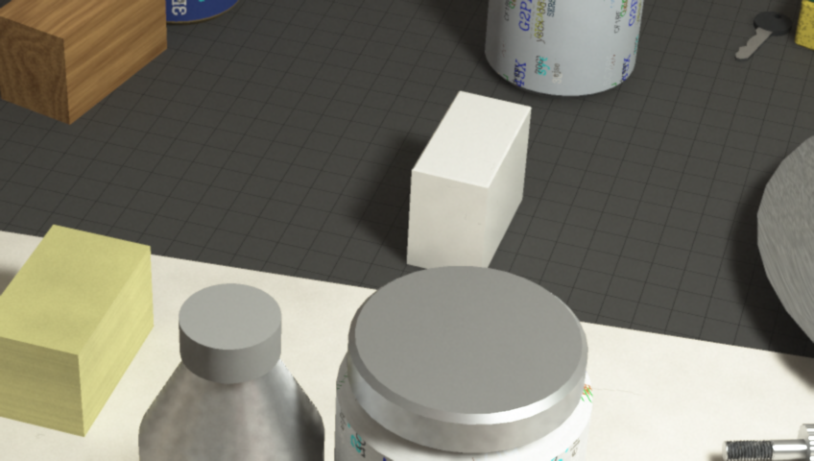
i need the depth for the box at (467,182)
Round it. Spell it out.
Eighty-one centimetres.
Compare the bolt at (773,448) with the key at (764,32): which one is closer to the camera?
The bolt.
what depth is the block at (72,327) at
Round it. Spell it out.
Seventy-four centimetres.
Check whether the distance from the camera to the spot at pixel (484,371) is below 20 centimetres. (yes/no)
No.
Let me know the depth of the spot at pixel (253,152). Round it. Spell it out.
Ninety-one centimetres.
